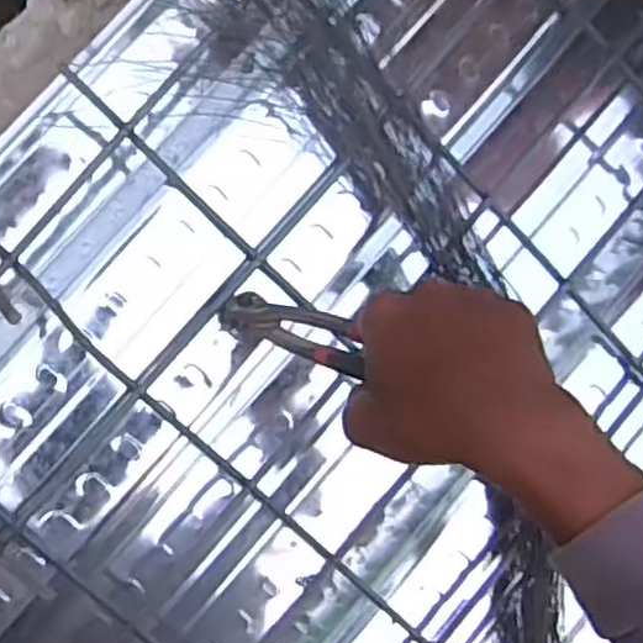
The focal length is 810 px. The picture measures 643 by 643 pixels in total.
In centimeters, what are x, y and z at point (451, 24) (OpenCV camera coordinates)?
(9.7, -22.9, 66.0)

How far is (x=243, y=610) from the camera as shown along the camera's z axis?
0.648 meters

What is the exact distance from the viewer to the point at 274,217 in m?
0.609

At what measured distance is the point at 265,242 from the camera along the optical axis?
0.598 m

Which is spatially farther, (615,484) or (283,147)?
(283,147)

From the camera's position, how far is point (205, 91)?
0.636m

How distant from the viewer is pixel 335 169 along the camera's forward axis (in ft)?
2.059

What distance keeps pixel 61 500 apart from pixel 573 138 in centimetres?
53.5

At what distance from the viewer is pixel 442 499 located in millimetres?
655

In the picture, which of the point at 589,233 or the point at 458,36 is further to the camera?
the point at 589,233

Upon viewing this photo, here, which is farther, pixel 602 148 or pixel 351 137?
pixel 602 148

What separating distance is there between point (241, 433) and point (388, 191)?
9.04 inches

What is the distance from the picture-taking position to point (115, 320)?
1.892ft

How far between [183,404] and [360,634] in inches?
9.25

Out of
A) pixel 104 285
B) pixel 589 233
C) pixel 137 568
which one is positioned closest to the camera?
pixel 104 285

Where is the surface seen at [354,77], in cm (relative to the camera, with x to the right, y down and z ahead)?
(2.3, -18.1, 62.4)

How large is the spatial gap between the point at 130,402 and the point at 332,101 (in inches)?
10.53

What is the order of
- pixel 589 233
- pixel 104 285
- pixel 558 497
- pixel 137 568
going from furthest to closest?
pixel 589 233 > pixel 137 568 > pixel 104 285 > pixel 558 497

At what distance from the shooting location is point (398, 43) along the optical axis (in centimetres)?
64.4

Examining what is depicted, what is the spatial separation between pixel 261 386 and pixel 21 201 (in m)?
0.238

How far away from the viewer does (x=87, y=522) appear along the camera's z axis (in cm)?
56.0

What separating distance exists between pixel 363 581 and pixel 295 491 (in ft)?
0.292

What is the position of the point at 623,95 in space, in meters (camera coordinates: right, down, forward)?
(0.266, -0.200, 0.778)
